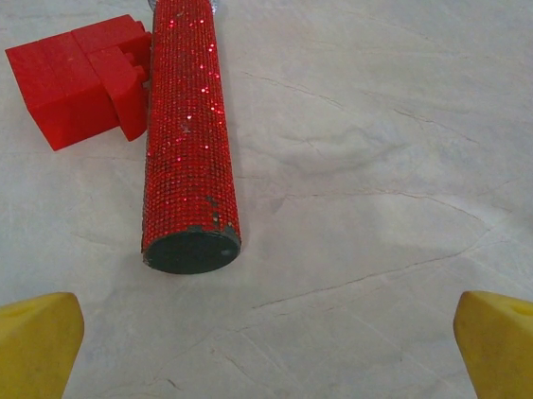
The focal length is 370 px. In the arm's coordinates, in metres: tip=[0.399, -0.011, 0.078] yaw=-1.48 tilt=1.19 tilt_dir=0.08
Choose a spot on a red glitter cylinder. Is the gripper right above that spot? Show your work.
Red glitter cylinder: pixel (190, 214)
Going straight down, the gripper lands at: (263, 375)
Offset right in the picture: about -0.028 m
Offset up in the picture: about 0.047 m
Picture right, in the arm's axes = (cos(yaw), sin(yaw)) = (cos(-1.48), sin(-1.48)) = (0.091, -0.996)
Picture up, in the arm's axes = (-sin(yaw), cos(yaw)) = (0.996, 0.091)
Move = offset right * picture right + offset up * picture up = -0.028 * (0.091, -0.996) + 0.047 * (0.996, 0.091) = (0.044, 0.032) m
Goal = tip + move = (0.399, -0.011) + (0.044, 0.032) = (0.443, 0.021) m
Distance to move = sqrt(0.044^2 + 0.032^2) = 0.054 m
Lined up (within 0.02 m)? 0.054 >= 0.02, so no
